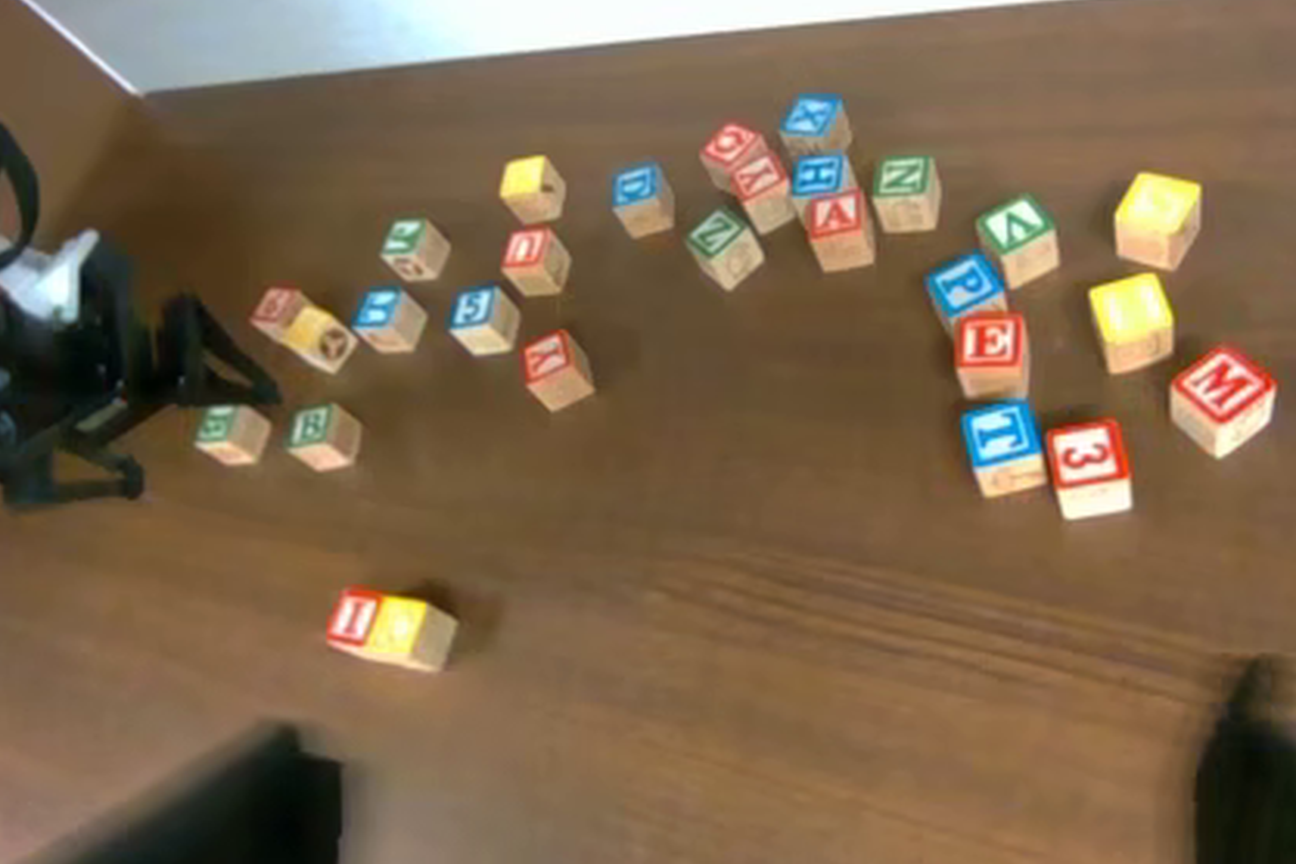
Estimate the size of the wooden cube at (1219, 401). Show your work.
Real span ~ 4.0 cm
Edges: (1189, 432), (1257, 364)
Apparent span = sqrt((1257 - 1189)**2 + (432 - 364)**2) = 96 px
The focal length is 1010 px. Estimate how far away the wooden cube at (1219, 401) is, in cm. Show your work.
Depth = focal length * real span / apparent span = 1010 * 4.0 / 96 = 42.1 cm
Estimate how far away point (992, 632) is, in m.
0.44
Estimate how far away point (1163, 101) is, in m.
0.56
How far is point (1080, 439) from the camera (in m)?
0.44
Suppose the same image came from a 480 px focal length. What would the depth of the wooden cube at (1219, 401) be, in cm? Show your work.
Depth = focal length * real span / apparent span = 480 * 4.0 / 96 = 20.0 cm
